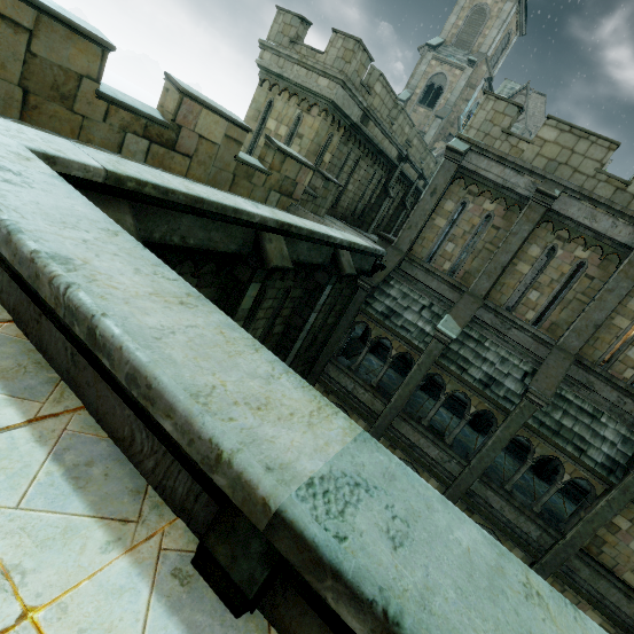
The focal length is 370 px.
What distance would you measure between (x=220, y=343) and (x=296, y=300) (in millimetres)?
8140

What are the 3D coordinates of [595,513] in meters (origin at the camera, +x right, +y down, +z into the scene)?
(7.98, 5.61, 9.95)

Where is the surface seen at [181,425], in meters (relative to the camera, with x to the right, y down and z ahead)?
(-0.55, 0.45, 1.53)

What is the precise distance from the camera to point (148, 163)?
863 cm

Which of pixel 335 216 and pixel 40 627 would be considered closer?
pixel 40 627

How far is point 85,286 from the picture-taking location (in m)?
1.96

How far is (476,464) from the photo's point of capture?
1147cm

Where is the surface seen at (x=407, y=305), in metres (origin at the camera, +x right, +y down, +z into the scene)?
(3.27, -0.40, 13.00)

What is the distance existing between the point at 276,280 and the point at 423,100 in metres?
38.9

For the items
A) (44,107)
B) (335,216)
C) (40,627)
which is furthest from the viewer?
(335,216)

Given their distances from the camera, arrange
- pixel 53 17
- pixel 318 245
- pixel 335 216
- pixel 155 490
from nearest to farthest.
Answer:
1. pixel 155 490
2. pixel 53 17
3. pixel 318 245
4. pixel 335 216

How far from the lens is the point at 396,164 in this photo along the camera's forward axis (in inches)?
787

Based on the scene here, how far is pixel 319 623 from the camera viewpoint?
1.39 metres

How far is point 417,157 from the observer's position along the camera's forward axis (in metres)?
21.7

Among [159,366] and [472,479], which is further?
[472,479]

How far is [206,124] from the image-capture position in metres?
9.17

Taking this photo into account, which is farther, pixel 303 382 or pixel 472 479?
pixel 472 479

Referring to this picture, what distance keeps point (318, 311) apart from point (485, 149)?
7695 millimetres

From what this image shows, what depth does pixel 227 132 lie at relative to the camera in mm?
9731

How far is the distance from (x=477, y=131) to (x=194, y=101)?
889cm

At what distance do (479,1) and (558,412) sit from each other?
122 ft

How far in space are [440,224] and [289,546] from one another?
13.2 m

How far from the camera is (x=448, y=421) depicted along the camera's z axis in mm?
16307
